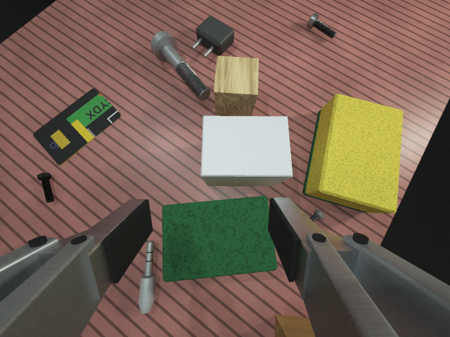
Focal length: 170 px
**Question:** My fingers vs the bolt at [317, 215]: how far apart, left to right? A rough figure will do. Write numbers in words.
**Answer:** Right: four inches

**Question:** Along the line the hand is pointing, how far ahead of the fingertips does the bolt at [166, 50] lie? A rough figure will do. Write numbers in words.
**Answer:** Five inches

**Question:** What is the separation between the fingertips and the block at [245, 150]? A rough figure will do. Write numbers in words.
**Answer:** Two inches

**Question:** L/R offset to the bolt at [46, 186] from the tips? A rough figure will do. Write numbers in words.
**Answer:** Left: seven inches

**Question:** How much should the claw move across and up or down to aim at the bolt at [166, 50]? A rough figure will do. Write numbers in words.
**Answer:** Left: two inches, then up: five inches

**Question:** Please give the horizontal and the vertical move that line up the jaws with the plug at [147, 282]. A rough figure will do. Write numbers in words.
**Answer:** Left: two inches, then down: three inches

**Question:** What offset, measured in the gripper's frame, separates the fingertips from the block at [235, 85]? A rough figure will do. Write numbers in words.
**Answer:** Right: one inch, then up: three inches, then forward: three inches

